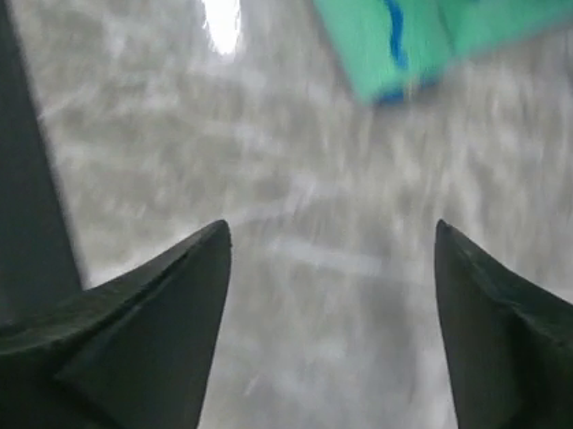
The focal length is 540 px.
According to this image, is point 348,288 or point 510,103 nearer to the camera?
point 510,103

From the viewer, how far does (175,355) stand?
0.361 ft

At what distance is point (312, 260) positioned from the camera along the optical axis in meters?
0.282

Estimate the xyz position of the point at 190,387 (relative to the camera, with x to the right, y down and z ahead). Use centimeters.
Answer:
(-2.0, 3.7, 12.1)

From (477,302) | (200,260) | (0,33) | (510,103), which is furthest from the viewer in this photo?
(0,33)

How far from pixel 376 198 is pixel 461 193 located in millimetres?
43

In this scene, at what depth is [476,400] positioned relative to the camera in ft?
0.319

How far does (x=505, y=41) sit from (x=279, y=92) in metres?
0.112

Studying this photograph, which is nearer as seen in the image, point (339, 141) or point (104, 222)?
point (339, 141)

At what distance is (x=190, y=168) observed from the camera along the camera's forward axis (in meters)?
0.280

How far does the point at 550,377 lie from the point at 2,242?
302mm

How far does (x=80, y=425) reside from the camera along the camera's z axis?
75 mm

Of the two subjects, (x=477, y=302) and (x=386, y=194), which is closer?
(x=477, y=302)

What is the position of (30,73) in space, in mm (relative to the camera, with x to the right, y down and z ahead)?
(-129, -72, 281)

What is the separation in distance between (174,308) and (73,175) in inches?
8.13

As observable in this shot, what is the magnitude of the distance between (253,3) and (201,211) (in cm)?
10.8

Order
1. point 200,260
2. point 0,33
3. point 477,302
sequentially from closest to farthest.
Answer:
point 477,302 < point 200,260 < point 0,33

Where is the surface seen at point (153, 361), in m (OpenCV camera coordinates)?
(-0.023, 0.025, 0.099)

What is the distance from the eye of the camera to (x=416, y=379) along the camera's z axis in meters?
0.290

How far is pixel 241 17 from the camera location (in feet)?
0.846

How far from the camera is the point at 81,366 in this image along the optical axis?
74mm

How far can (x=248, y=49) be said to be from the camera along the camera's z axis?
0.858 ft

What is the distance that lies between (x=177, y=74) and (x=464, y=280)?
0.205 metres
